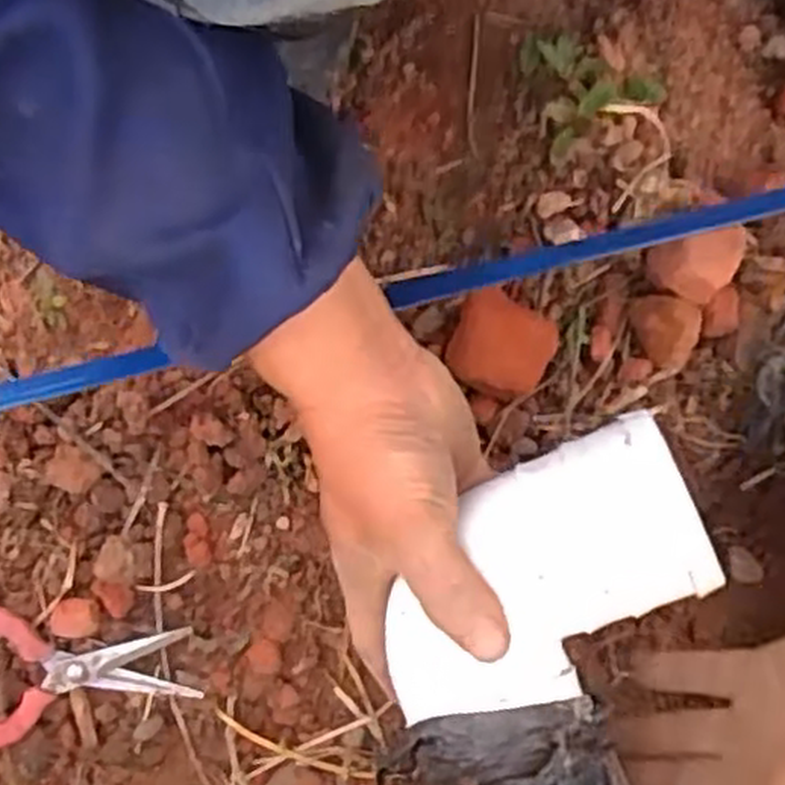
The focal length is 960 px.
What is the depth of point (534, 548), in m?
0.348
